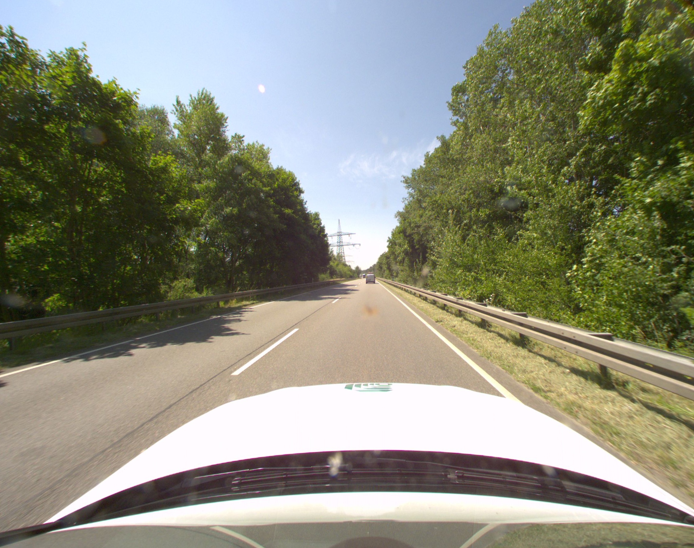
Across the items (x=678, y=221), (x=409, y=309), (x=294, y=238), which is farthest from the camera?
(x=294, y=238)

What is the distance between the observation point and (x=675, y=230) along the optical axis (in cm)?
738

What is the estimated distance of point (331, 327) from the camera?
28.8 ft

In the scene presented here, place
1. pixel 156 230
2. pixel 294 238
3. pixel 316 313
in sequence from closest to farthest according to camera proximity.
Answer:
pixel 316 313 < pixel 156 230 < pixel 294 238

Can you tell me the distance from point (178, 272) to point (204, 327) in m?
8.53

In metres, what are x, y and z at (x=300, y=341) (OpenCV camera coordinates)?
(-1.06, 1.54, 6.89)

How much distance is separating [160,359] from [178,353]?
0.38 meters

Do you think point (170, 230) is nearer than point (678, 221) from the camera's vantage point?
No

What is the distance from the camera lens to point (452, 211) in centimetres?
2011

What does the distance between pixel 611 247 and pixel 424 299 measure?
941 centimetres

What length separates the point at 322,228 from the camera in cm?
4871

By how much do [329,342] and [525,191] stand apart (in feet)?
29.1

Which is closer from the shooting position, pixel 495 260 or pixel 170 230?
pixel 495 260

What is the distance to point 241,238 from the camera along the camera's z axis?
83.1ft

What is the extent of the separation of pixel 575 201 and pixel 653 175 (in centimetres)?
466

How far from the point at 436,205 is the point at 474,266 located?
20.6 ft

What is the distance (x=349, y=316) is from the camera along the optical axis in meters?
11.0

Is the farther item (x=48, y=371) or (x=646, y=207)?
(x=646, y=207)

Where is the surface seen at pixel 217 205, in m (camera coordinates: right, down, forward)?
(-8.38, -4.42, 19.62)

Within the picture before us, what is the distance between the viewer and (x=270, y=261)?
1084 inches

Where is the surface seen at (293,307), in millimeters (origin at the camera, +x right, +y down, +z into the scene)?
(-2604, 1619, 14532)

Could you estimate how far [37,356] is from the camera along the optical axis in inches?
249

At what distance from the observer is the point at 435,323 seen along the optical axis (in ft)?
29.0
